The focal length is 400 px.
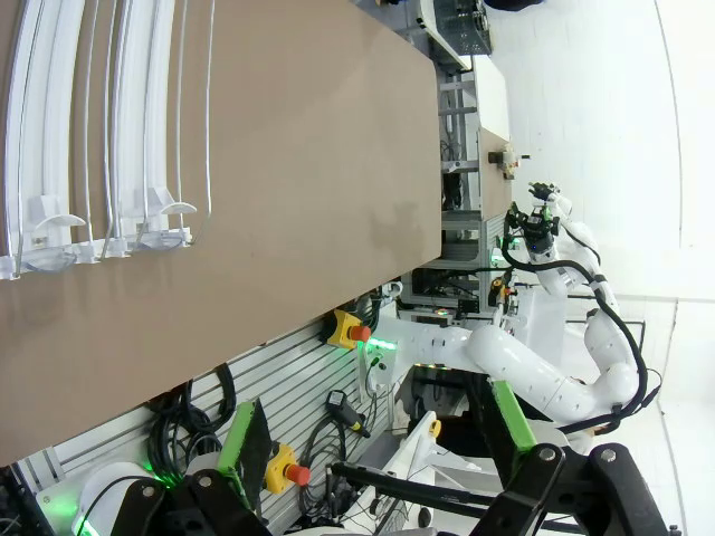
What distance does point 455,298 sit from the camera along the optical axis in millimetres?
3108

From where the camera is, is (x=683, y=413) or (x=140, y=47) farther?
(x=683, y=413)

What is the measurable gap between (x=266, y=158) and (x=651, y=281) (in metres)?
4.392

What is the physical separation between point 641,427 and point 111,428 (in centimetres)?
468.3

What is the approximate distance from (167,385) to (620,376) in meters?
0.911

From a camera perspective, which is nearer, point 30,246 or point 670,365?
point 30,246

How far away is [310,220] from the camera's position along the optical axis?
24.79 inches

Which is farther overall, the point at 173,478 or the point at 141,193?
the point at 173,478

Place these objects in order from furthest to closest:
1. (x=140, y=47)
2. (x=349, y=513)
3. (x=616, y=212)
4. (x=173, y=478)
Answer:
(x=616, y=212), (x=349, y=513), (x=173, y=478), (x=140, y=47)

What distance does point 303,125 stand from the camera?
1.929 ft

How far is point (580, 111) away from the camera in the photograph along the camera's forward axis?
12.048 ft

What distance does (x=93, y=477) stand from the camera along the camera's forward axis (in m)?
0.409

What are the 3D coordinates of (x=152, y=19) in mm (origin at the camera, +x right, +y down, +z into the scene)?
(-229, -290, 323)

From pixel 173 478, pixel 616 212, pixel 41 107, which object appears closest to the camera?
pixel 41 107

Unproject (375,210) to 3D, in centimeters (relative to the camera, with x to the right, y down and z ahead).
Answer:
(2.1, -16.3, 82.7)

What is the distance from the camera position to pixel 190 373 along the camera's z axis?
0.439 m

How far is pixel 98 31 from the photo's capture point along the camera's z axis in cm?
27.6

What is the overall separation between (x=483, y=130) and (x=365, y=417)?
235.9 centimetres

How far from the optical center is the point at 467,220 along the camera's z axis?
2.940m

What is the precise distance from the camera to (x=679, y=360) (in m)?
3.435

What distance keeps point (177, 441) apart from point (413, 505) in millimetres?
993

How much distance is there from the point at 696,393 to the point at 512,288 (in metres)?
2.698

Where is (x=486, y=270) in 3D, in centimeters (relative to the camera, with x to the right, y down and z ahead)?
(89.4, -13.5, 289.0)
